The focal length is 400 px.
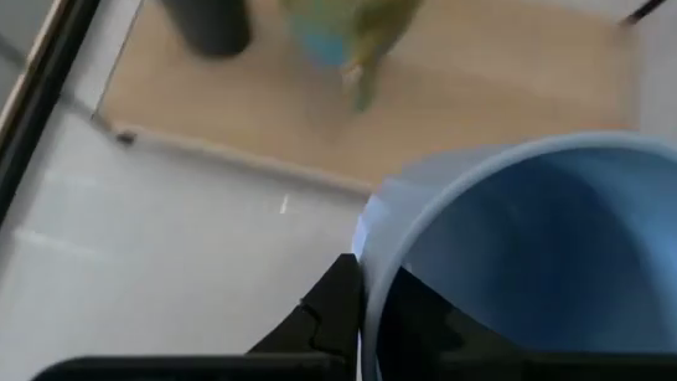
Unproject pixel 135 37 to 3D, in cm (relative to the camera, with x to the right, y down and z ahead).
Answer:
(-17.1, -12.8, 33.4)

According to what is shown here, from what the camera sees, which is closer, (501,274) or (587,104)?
(501,274)

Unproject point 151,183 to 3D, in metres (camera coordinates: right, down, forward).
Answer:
(-0.166, -0.007, 0.350)

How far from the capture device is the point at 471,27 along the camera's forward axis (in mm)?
354

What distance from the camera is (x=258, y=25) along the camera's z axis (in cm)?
35.2

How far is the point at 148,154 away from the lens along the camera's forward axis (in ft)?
1.167

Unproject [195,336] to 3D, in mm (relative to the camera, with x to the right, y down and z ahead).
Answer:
(-116, 118, 316)

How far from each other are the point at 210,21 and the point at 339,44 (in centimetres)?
9.8

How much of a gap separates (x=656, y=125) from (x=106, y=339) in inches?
20.91

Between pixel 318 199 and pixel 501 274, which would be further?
pixel 318 199

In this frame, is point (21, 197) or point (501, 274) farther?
point (21, 197)

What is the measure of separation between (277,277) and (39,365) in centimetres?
19.9

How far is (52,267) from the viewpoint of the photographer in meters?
0.324

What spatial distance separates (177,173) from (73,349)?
164 millimetres

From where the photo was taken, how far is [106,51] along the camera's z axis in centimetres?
38.3

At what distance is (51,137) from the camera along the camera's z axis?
35.6 centimetres

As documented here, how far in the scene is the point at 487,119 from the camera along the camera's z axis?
339 millimetres

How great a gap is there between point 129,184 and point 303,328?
0.337 metres

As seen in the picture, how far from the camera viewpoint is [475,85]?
0.345 meters

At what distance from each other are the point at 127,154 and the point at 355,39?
237 mm

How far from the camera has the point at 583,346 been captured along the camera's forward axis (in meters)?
0.123
